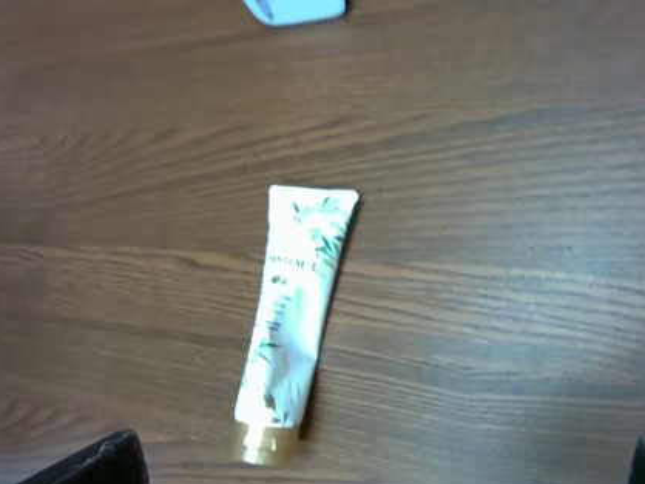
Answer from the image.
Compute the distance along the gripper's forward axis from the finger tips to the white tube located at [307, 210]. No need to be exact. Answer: 31 cm
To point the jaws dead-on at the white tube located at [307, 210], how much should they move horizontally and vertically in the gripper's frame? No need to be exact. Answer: Left by 6 cm / down by 5 cm
